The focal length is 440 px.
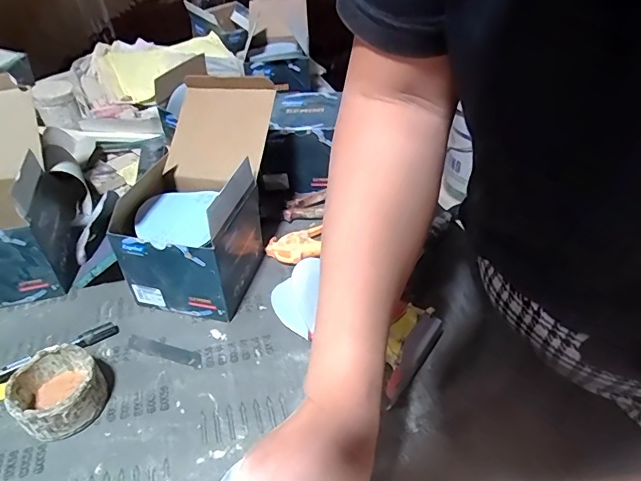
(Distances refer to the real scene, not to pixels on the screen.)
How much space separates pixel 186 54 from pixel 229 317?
764 mm

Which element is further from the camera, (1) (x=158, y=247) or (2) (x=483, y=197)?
(1) (x=158, y=247)

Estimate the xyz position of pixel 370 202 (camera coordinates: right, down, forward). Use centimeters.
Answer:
(3.2, -2.4, 30.0)

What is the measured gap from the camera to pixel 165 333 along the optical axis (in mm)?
492

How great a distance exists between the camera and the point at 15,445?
0.379 m

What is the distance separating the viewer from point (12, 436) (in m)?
0.386

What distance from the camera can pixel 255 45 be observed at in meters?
0.998

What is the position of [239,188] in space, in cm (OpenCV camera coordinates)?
(-9.1, -5.7, 48.5)

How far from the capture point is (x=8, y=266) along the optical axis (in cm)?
49.8

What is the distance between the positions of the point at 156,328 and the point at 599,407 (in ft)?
1.495

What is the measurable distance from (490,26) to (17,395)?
19.19 inches

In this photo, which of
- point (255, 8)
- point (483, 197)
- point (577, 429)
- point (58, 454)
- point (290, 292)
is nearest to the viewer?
point (483, 197)

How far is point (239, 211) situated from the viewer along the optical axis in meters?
0.494

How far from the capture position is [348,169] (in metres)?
0.315

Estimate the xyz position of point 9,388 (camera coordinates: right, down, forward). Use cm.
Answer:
(-30.0, 14.3, 38.5)

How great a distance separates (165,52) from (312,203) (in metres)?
0.608

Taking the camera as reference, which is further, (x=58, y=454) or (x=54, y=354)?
(x=54, y=354)

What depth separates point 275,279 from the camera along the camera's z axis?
56.7cm

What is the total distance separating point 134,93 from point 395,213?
78.9 centimetres

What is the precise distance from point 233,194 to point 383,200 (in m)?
0.217

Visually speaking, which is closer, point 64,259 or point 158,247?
point 158,247

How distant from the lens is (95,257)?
0.564 meters

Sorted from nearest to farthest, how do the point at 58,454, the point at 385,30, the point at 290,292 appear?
1. the point at 385,30
2. the point at 58,454
3. the point at 290,292
